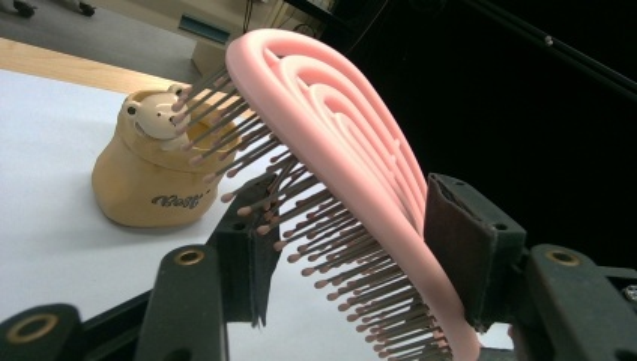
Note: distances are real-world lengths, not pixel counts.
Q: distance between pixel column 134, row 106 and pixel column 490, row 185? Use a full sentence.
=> The direct distance between pixel column 134, row 106 and pixel column 490, row 185 works out to 119.4 centimeters.
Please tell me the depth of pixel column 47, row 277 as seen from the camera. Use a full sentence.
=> The distance between the lens and pixel column 47, row 277 is 17.6 centimeters.
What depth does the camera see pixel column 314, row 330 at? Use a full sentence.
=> Pixel column 314, row 330 has a depth from the camera of 24.6 centimeters.
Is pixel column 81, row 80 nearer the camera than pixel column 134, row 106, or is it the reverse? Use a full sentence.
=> Between pixel column 81, row 80 and pixel column 134, row 106, the one closer to the camera is pixel column 134, row 106.
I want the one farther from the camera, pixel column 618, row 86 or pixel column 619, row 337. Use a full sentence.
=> Between pixel column 618, row 86 and pixel column 619, row 337, the object deeper in the scene is pixel column 618, row 86.
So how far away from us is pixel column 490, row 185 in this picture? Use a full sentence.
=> Relative to the camera, pixel column 490, row 185 sits at a depth of 114.0 centimeters.
